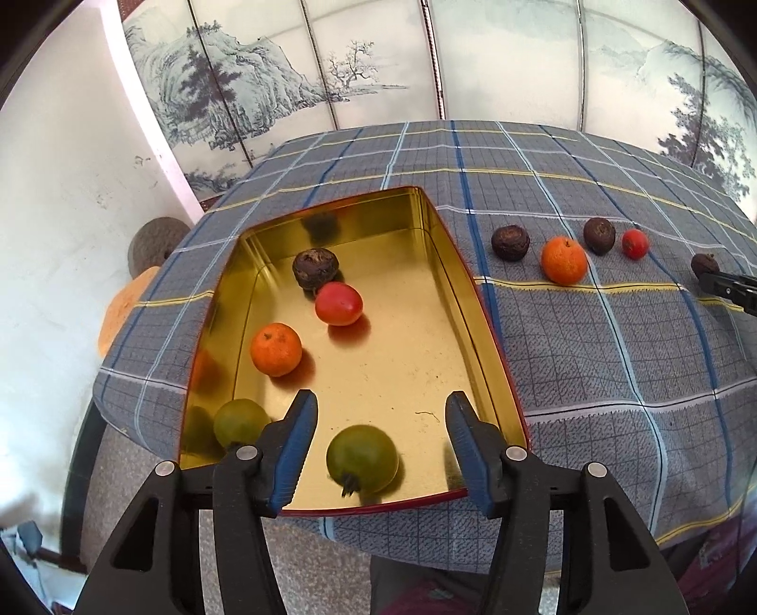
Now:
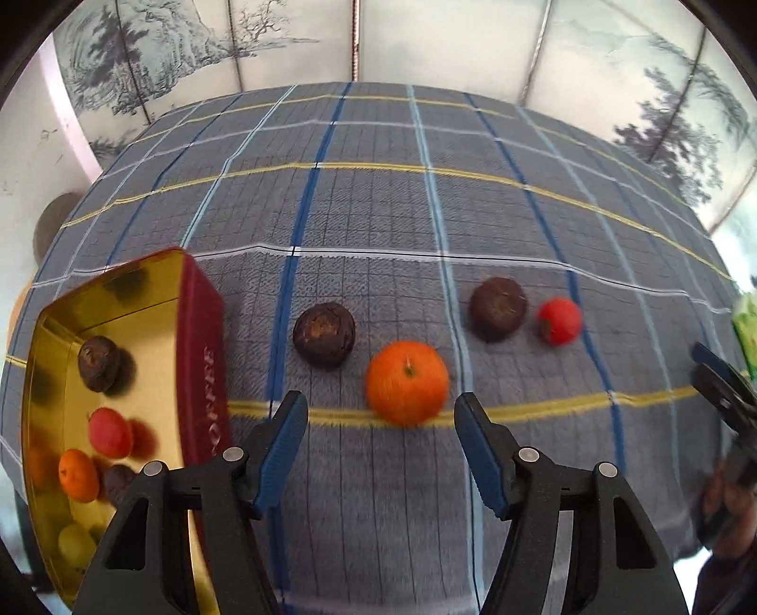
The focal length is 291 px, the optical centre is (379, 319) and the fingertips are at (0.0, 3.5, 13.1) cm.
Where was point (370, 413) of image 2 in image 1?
[545, 282]
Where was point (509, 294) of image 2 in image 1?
[604, 224]
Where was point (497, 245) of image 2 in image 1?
[590, 211]
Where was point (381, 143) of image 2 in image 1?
[498, 159]
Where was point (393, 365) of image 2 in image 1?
[558, 241]
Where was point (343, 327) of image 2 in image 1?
[524, 233]
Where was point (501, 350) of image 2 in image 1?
[606, 259]
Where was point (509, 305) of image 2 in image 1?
[606, 229]
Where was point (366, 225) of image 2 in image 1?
[510, 201]
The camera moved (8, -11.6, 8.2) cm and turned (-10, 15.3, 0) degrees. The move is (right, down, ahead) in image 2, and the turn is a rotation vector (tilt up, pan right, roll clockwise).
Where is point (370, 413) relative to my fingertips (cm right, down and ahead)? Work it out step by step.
Same point in image 1: (545, 282)
Lens distortion: significant, but it mostly cancels in the depth
Without the rotation = (545, 282) rotated by (10, -15.3, 0) degrees = (458, 235)
Parallax in y = 235 - 413 = -178 px
Pixels from centre = 235 - 319 = -84 px
Depth = (focal length * move down - pixels from centre * move ahead) / parallax = (291 * (-11.6) - (-84) * 8.2) / (-178) = (-3375.6 - (-688.8)) / (-178) = -2686.8 / (-178) = 15.1 cm
Right of the camera = (x - centre x) * depth / focal length = (370 - 379) * 15.1 / 291 = -0.5 cm
Down from the camera = (y - centre y) * depth / focal length = (413 - 319) * 15.1 / 291 = 4.9 cm
From the fingertips = (right, down, depth) - fingertips = (-0.5, 4.9, 15.1) - (0.0, 3.5, 13.1) = (-0.5, 1.4, 2.0) cm
Would the fingertips close on that exact spot? no
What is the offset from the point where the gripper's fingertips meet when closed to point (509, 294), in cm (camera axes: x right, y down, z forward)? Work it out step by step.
Same point in image 1: (604, 224)
Lens distortion: too large to triangulate
Estimated depth ~ 15.5 cm
Right of the camera ~ 7.4 cm
Down from the camera ~ -1.4 cm
From the fingertips = (right, down, depth) - fingertips = (7.4, -1.4, 15.5) - (0.0, 3.5, 13.1) = (7.4, -4.9, 2.4) cm
Would the fingertips close on that exact spot? no
